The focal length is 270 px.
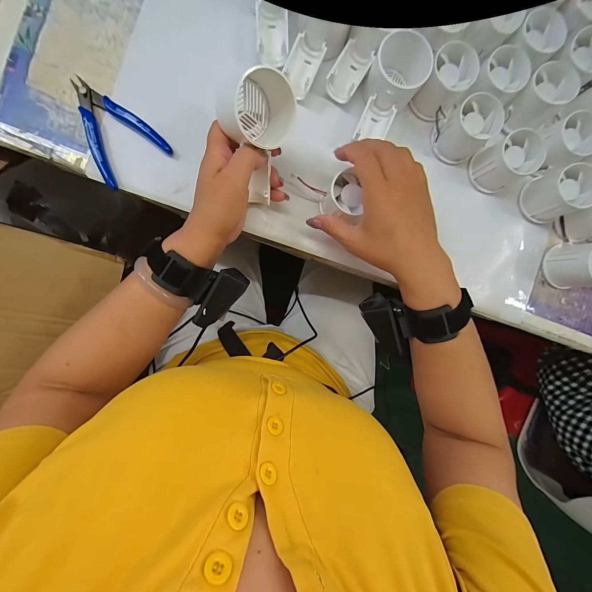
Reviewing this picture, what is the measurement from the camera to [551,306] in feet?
1.188

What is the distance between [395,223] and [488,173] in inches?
7.27

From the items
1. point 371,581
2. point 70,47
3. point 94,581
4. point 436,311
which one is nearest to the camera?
point 94,581

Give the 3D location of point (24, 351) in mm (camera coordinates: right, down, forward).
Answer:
(-323, 65, 323)

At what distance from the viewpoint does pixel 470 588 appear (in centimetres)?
16.6

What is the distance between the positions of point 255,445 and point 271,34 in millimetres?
423

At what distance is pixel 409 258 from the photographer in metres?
0.245

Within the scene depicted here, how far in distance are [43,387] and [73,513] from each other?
155 mm

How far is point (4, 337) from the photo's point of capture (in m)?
0.306

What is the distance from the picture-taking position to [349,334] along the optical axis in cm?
46.2

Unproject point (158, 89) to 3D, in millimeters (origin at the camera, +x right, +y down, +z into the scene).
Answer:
(-158, -237, 311)

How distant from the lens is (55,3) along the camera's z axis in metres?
0.298

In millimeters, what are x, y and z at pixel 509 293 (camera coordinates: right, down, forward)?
(278, -3, 355)

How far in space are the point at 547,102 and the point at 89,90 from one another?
1.691 feet

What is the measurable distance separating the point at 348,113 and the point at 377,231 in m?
0.187

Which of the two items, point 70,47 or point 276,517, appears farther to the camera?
point 70,47

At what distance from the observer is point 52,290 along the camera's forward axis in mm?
318

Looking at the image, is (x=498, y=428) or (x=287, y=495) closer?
(x=287, y=495)

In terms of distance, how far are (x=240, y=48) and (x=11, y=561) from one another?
45.3 centimetres

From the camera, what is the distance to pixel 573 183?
315 mm

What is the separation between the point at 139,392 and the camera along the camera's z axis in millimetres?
209

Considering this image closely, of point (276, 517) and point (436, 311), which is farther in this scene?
point (436, 311)

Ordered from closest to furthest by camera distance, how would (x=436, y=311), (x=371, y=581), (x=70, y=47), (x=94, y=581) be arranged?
(x=94, y=581) → (x=371, y=581) → (x=436, y=311) → (x=70, y=47)
